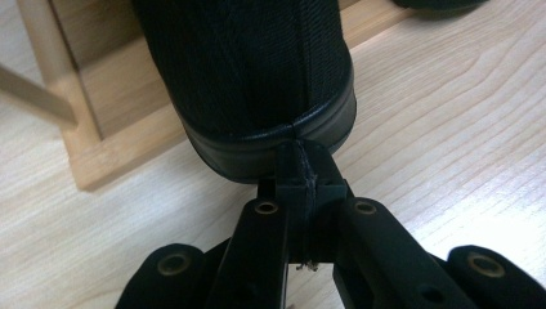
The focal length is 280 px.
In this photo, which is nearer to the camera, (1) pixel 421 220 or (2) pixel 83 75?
(1) pixel 421 220

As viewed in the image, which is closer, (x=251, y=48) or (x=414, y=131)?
(x=251, y=48)

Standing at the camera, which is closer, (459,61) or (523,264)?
(523,264)

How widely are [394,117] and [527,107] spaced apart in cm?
7.0

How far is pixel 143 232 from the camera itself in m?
0.151

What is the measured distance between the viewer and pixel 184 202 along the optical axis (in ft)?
0.502

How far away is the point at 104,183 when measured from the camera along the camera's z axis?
0.159 m

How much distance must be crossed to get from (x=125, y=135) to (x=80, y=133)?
0.029m

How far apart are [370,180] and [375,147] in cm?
1.9

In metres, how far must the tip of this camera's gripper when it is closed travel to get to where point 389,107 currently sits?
0.078

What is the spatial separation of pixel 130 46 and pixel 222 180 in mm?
108

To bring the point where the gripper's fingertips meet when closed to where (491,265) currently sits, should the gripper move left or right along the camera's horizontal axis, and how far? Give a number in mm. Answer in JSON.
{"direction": "right", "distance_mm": 34}

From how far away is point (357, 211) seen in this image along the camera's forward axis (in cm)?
7.2

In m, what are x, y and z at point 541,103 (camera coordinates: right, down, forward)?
(0.145, -0.027, 0.149)

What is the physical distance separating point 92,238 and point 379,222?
0.507ft

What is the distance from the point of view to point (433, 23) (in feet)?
0.552

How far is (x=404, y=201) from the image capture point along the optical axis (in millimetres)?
142

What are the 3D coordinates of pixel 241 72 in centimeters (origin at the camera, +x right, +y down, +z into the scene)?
(-1.1, -2.9, 9.9)

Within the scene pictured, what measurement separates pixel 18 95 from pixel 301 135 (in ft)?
0.435

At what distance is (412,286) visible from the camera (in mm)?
49

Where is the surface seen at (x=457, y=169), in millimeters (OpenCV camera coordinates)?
(97, 8, 144)

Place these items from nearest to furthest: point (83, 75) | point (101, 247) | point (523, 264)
point (523, 264)
point (101, 247)
point (83, 75)

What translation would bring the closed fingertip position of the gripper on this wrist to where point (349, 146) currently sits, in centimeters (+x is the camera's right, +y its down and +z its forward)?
(3.2, -1.1, 4.0)

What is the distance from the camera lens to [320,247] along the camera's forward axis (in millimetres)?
83

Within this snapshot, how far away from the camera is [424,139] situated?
0.491 ft

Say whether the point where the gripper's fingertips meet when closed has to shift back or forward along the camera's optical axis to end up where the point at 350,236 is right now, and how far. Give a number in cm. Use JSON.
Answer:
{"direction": "back", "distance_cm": 4.5}

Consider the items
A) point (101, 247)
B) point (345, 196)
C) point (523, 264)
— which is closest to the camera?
point (345, 196)
